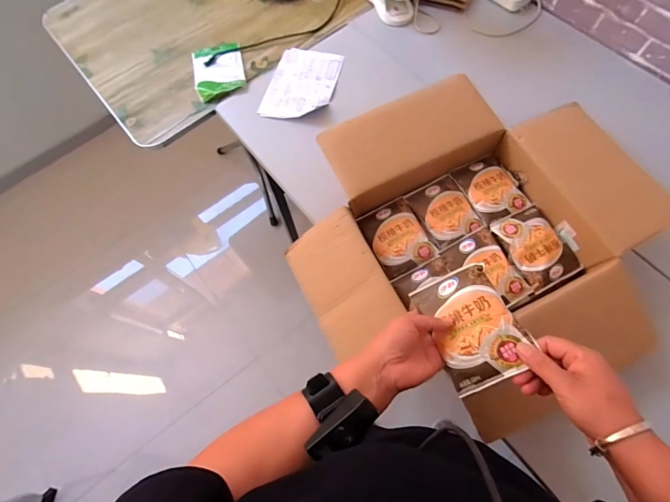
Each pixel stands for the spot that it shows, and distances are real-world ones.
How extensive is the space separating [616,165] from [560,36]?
0.477m

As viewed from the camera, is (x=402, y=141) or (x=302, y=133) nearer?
(x=402, y=141)

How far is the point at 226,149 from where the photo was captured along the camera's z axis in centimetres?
164.6

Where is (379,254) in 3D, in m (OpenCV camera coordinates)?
(0.077, 0.006, 0.616)

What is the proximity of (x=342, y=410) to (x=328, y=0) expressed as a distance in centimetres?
98.3

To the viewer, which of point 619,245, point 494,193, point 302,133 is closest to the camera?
point 619,245

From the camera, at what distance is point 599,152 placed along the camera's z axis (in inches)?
22.79

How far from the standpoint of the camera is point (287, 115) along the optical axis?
2.586 feet

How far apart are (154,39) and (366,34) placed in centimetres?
52.1

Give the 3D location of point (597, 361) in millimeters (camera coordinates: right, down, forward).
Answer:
(253, 107, 346)

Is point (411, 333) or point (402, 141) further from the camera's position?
point (402, 141)

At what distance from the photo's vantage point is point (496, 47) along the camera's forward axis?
0.855 metres

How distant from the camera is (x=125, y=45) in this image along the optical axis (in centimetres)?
88.1

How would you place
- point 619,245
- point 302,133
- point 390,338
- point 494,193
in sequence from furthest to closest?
point 302,133
point 494,193
point 619,245
point 390,338

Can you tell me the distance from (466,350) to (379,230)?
0.892ft

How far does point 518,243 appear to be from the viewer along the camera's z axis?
596 millimetres

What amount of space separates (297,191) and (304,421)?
55.4 centimetres

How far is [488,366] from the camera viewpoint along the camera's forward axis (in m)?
0.397

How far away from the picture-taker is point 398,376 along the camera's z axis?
38.1 centimetres

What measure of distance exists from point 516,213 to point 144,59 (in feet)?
2.996

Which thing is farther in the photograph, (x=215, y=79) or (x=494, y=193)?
(x=215, y=79)

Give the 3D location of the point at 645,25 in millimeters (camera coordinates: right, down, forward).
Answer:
(654, -476, 757)

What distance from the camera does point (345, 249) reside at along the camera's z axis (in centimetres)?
56.5
